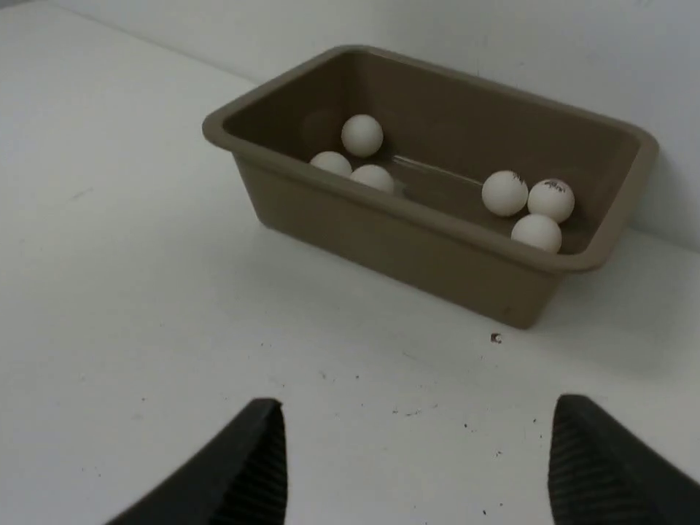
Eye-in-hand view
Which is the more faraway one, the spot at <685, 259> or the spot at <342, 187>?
The spot at <685, 259>
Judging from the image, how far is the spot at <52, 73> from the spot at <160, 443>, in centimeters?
56.8 centimeters
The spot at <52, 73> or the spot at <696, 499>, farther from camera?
The spot at <52, 73>
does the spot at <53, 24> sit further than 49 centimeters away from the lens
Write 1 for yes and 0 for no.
1
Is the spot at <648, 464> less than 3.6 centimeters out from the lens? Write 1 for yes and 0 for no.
0
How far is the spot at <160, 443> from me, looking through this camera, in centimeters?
39.5 centimeters
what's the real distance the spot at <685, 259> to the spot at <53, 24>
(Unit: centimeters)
83.5 centimeters
